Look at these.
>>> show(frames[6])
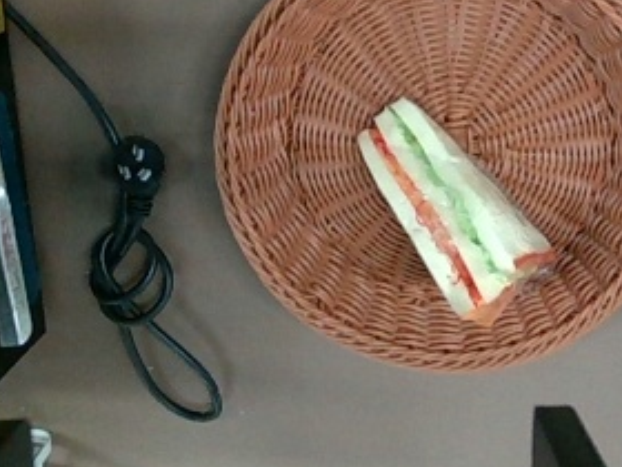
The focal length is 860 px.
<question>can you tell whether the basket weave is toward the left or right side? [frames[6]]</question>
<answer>right</answer>
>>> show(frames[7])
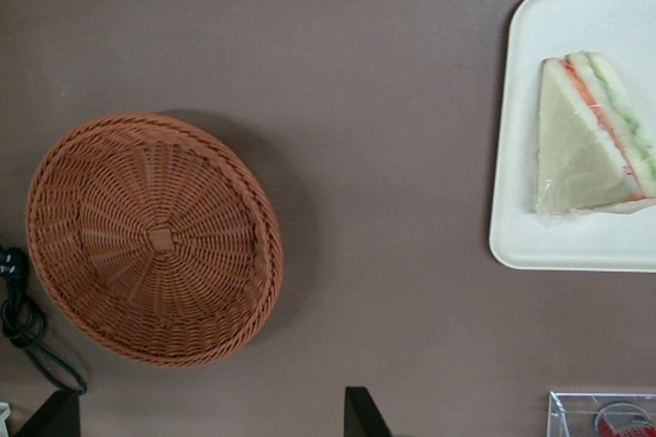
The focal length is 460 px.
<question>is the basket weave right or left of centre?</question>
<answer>left</answer>
